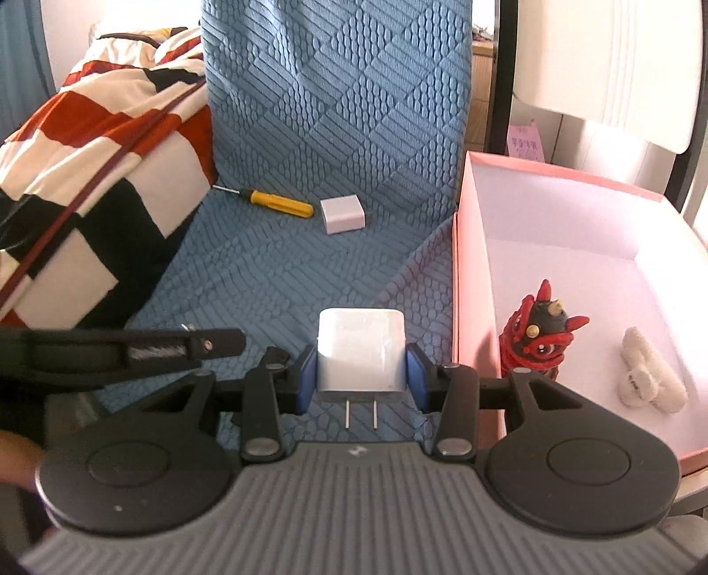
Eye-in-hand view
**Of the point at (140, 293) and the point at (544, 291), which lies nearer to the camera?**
point at (544, 291)

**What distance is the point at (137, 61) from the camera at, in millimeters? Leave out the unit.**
765

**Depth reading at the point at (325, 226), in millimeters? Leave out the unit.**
426

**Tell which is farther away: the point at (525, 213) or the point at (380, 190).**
point at (380, 190)

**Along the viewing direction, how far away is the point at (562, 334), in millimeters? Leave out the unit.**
197

